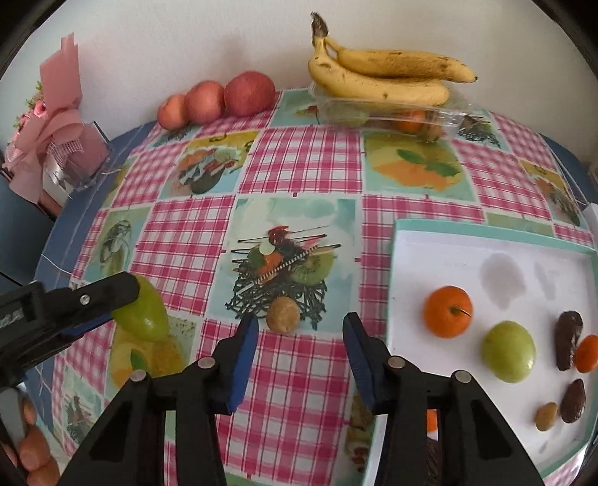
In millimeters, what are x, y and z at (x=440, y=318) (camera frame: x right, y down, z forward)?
(90, 47, 123)

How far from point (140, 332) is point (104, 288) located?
4.1cm

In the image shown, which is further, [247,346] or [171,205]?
[171,205]

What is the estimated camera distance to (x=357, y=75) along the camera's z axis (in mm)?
204

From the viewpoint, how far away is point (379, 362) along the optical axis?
0.249 ft

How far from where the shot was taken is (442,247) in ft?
0.550

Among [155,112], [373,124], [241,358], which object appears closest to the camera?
[241,358]

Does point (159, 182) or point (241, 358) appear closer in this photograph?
point (241, 358)

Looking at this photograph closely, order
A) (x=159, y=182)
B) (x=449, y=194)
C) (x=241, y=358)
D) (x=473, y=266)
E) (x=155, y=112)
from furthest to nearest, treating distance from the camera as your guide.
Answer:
1. (x=155, y=112)
2. (x=159, y=182)
3. (x=449, y=194)
4. (x=473, y=266)
5. (x=241, y=358)

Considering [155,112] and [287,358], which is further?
[155,112]

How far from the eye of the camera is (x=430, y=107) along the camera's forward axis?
0.182 m

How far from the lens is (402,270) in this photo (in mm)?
167

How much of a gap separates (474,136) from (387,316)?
30.0cm

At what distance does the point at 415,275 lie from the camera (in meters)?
0.163

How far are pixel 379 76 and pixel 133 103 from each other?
53.1cm

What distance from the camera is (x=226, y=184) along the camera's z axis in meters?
0.244

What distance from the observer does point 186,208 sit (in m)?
0.241

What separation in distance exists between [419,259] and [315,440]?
0.519 ft

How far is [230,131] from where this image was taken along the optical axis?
30.6cm

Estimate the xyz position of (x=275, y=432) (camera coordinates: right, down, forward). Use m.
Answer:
(-0.017, 0.136, 0.127)

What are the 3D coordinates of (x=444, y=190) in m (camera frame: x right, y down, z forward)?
(0.141, -0.054, 0.192)

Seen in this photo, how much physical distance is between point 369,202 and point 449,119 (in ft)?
0.461

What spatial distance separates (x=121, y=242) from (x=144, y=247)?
2.19 inches
